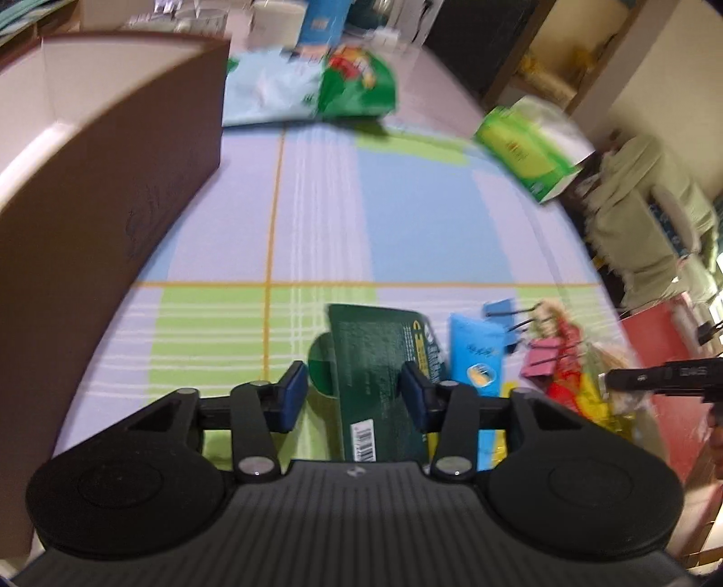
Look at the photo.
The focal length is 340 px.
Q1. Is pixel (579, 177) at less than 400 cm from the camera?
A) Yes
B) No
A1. A

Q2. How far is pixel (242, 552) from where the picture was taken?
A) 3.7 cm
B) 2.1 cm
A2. A

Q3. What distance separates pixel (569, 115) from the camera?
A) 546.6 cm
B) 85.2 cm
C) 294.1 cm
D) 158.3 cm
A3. D

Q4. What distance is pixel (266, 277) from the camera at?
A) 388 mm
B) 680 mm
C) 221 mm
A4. C

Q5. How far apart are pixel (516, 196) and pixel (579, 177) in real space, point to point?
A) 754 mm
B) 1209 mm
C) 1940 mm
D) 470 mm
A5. C

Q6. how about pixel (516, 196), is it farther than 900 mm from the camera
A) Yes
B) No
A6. B

